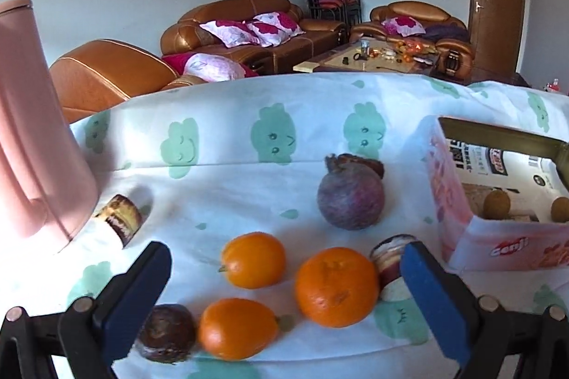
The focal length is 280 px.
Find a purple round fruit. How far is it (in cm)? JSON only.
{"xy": [351, 194], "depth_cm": 18.0}
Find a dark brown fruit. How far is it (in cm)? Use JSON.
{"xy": [166, 333], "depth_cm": 11.8}
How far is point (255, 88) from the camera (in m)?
0.289
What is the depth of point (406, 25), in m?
2.978
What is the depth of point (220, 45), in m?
2.167
